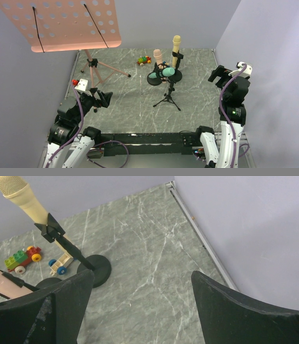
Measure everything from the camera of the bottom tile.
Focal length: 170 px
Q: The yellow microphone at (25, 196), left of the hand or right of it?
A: Left
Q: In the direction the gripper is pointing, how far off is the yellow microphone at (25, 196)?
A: Around 8.2 inches
